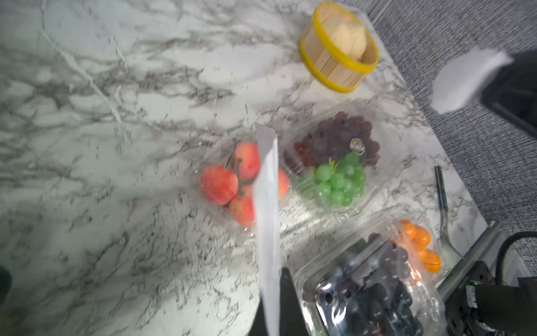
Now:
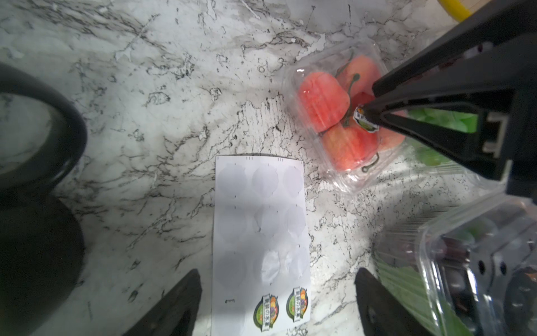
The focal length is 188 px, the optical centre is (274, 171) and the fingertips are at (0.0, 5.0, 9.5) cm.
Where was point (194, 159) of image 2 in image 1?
[115, 262]
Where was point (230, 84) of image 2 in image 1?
[145, 192]
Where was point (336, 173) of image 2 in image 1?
[245, 237]
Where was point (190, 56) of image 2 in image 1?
[110, 180]
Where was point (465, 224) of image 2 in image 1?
[333, 260]
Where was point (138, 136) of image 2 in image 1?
[62, 258]
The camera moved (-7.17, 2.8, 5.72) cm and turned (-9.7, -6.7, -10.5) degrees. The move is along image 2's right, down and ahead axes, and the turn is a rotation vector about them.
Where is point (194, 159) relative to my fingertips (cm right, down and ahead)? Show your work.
Match in image 1: (115, 262)
Lens distortion: small
Without the rotation = (115, 262) rotated by (9.7, 6.7, 10.5) degrees = (147, 196)
Parallax in x = 147 - 194 = -47 px
Pixels from centre = 147 - 274 = -127 px
Depth = (focal length * move right - pixels from centre * move ahead) / parallax = (188 * (-7.17) - (-127) * 5.72) / (-47) = (-1347.96 - (-726.44)) / (-47) = -621.52 / (-47) = 13.2 cm
Right of the camera = (x - centre x) * depth / focal length = (194 - 274) * 13.2 / 188 = -5.6 cm
Down from the camera = (y - centre y) * depth / focal length = (159 - 171) * 13.2 / 188 = -0.8 cm
Offset = (right, down, depth) - fingertips = (-5.6, -0.8, 13.2) - (0.0, 5.0, 9.5) = (-5.6, -5.8, 3.7) cm
Would closing now pinch that exact spot? no
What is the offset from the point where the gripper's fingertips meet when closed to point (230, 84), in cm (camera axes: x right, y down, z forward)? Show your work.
Match in image 1: (145, 192)
Lens distortion: small, but non-square pixels can throw off triangulation
Estimated depth ~ 14.6 cm
Right of the camera ~ -3.5 cm
Down from the camera ~ -6.3 cm
Offset = (right, down, depth) - fingertips = (-3.5, -6.3, 14.6) - (0.0, 5.0, 9.5) = (-3.5, -11.3, 5.1) cm
Would closing now pinch that exact spot? no
